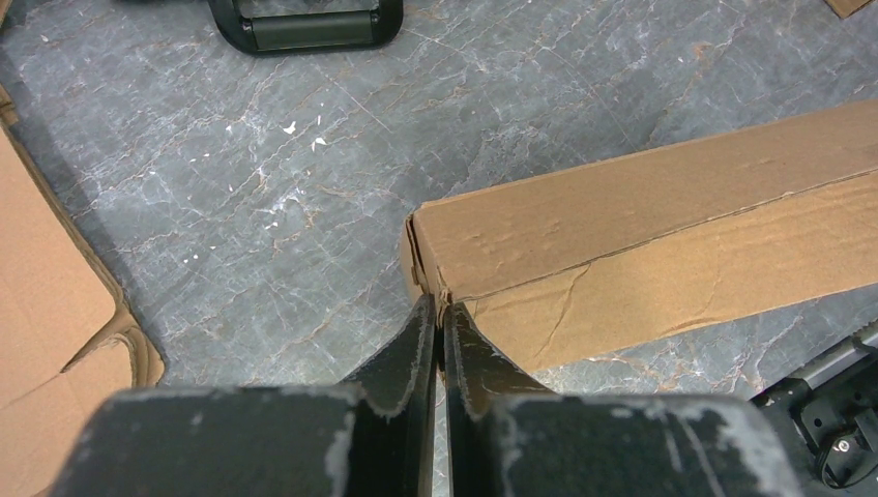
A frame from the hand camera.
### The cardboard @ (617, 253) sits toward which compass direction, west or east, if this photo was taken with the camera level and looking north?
east

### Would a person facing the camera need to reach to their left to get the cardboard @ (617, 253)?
yes

